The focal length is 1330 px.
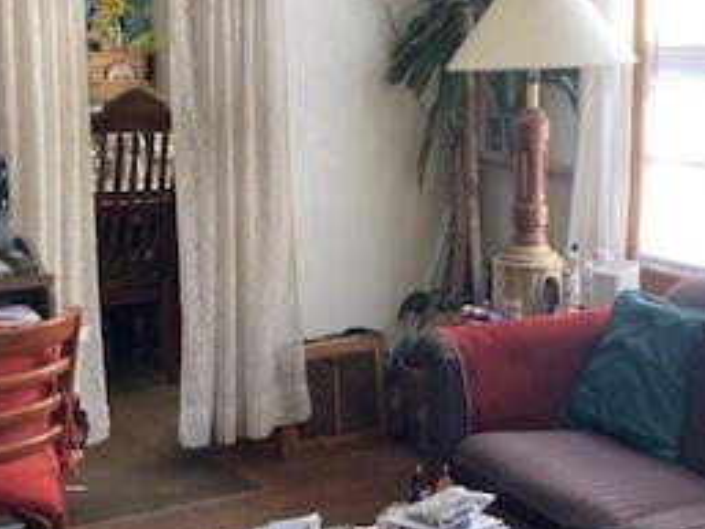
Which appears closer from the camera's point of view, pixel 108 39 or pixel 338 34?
pixel 338 34

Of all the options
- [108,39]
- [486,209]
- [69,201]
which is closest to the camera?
[69,201]

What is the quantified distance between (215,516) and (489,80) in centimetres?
180

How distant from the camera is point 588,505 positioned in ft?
9.58

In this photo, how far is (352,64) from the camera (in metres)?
4.65

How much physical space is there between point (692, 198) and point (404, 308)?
1.20 metres

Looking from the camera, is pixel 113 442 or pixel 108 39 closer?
pixel 113 442

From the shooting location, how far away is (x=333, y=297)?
15.7 ft

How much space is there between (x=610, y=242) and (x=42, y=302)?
179 cm

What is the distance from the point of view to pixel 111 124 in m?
4.96

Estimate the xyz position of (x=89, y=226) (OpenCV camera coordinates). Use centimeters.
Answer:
(-82, -12, 418)

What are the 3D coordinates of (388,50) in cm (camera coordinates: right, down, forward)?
(13, -76, 471)

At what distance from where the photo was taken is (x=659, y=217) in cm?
421

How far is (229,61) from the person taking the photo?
4318 millimetres

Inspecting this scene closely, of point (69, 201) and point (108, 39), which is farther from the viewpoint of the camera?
point (108, 39)

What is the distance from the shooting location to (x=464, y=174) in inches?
186

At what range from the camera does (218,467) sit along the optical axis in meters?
4.38

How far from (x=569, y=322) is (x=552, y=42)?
0.76 m

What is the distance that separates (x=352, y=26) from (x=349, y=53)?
96 millimetres

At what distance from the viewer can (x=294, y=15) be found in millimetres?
4512

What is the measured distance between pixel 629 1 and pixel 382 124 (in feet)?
3.48

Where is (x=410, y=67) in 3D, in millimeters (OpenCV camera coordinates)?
(202, -693, 4643)

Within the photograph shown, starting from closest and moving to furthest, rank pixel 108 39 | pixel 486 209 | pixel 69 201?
pixel 69 201
pixel 486 209
pixel 108 39
